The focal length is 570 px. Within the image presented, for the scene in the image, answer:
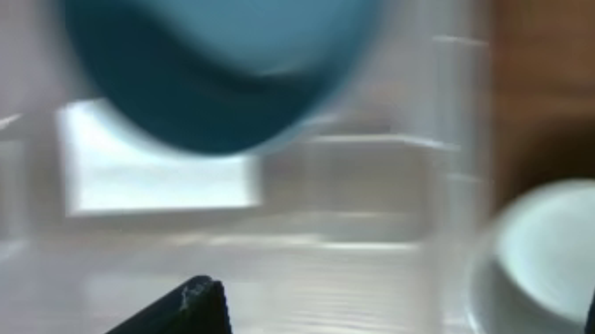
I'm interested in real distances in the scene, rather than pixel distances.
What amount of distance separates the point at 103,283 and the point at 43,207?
6.5cm

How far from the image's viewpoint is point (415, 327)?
363 mm

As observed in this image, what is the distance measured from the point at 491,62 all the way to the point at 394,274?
144 millimetres

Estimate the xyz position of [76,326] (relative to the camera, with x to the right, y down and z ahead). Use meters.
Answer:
(-0.146, 0.107, 0.431)

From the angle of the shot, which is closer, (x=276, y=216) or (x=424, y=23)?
(x=424, y=23)

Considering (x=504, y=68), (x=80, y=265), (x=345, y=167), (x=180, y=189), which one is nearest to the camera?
(x=504, y=68)

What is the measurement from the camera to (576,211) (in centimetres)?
32.1

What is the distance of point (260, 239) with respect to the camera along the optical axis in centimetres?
38.0

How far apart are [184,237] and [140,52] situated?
0.129 metres

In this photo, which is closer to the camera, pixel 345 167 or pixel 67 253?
pixel 345 167

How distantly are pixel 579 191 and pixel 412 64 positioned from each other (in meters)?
0.125

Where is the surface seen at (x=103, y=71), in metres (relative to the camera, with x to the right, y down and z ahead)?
(-0.096, -0.049, 0.307)

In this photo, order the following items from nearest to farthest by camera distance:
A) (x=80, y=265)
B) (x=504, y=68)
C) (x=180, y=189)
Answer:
1. (x=504, y=68)
2. (x=180, y=189)
3. (x=80, y=265)

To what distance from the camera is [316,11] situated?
327mm

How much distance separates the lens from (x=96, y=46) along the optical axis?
12.15 inches

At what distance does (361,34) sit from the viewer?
1.006ft

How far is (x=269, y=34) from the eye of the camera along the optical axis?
0.336 metres

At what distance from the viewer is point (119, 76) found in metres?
0.311

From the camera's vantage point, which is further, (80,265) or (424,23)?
(80,265)

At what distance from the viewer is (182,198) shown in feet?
1.277

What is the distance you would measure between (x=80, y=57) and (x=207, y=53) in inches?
2.69

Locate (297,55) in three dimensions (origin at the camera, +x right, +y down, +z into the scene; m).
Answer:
(0.001, -0.065, 0.334)

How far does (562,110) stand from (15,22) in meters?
0.350
